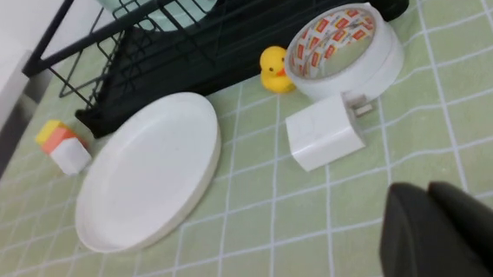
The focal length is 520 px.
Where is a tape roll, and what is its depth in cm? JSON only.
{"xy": [347, 51], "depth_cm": 48.4}
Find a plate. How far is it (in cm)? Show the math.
Position in the image: (150, 174)
Edges: (94, 250), (206, 100)
Span in pixels = √((206 - 94)² + (250 - 100)²) = 187 px
Actual span ≈ 18.5 cm
Depth = focal length × actual span / span in pixels = 520 × 18.5 / 187 = 51.4 cm
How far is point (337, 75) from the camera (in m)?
0.422
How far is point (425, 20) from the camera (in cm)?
45.4
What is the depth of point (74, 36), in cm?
95.2
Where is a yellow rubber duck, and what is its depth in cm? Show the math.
Position in the image: (276, 81)
Edges: (269, 48), (280, 92)
Span in pixels = √((280 - 269)² + (92 - 48)²) = 45 px
Actual span ≈ 4.4 cm
Depth = focal length × actual span / span in pixels = 520 × 4.4 / 45 = 50.8 cm
